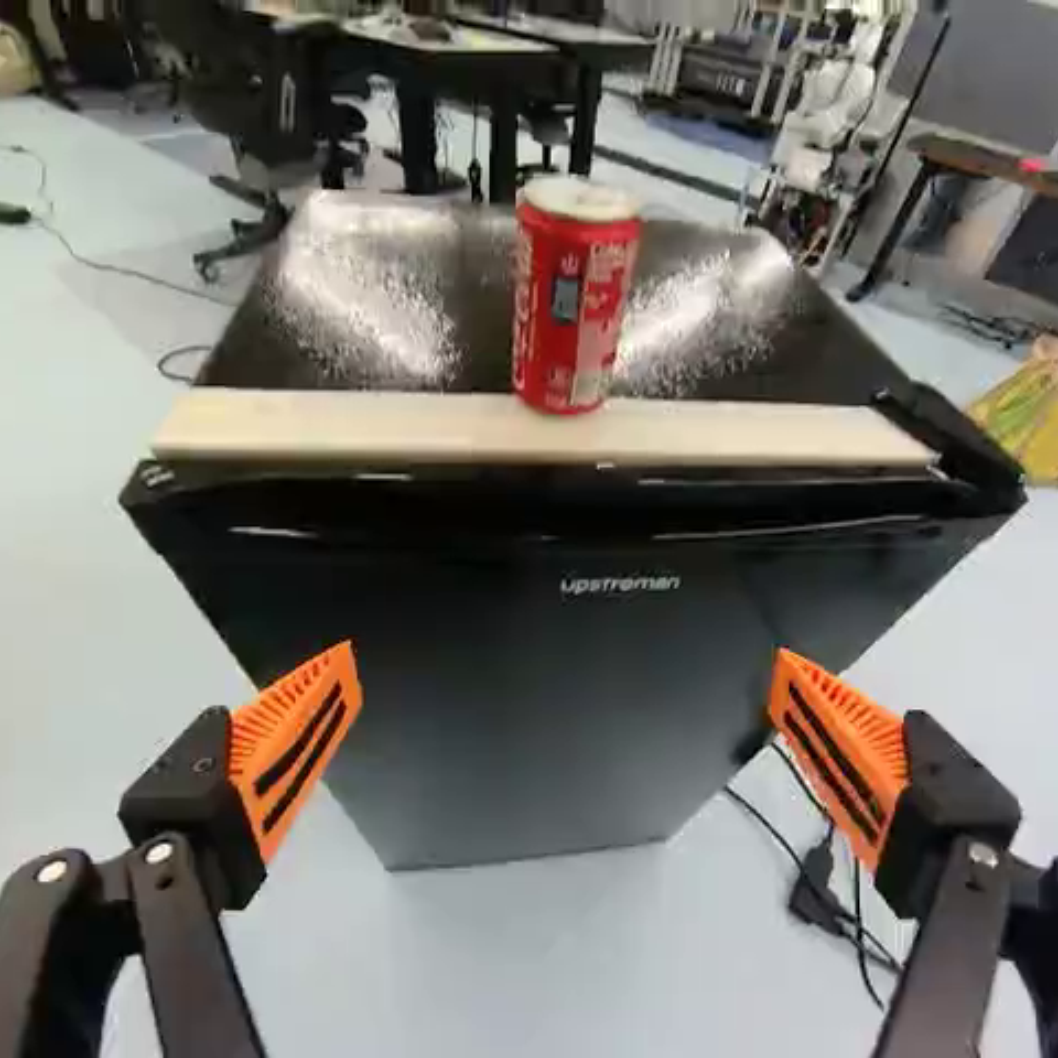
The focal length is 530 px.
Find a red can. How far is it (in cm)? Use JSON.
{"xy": [578, 225], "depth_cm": 23.0}
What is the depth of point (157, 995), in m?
0.081
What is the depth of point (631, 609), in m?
0.335
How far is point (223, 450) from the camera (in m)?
0.265
